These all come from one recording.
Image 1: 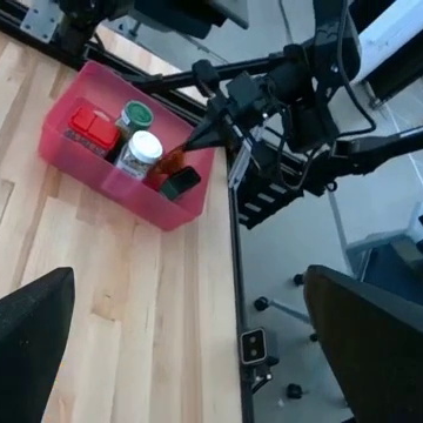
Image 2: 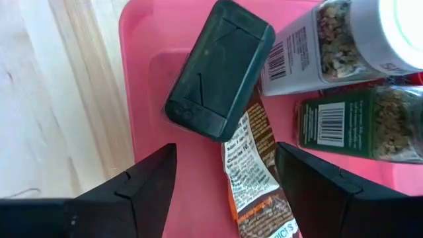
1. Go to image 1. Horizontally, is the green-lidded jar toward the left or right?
left
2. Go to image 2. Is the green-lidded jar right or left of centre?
right
